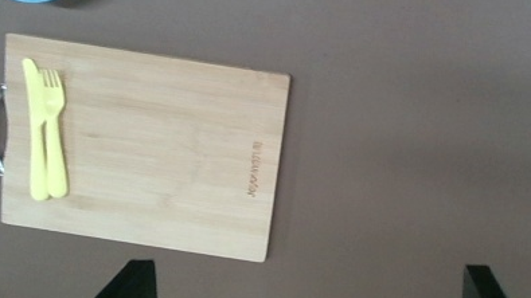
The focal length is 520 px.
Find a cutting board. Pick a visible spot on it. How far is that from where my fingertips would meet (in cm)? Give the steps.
Where the fingertips would meet: at (310, 293), depth ≈ 16.4 cm
Cutting board: at (151, 145), depth ≈ 62.0 cm
Forward = object depth − fingertip depth = 62.0 − 16.4 = 45.6 cm
Right of the fingertips ≈ -21.8 cm
Down from the fingertips ≈ -0.4 cm
Total distance = √(forward² + right² + down²) = √(45.6² + (-21.8)² + (-0.4)²) = 50.5 cm
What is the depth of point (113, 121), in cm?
61.4
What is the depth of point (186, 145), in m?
0.620
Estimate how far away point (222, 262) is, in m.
0.662
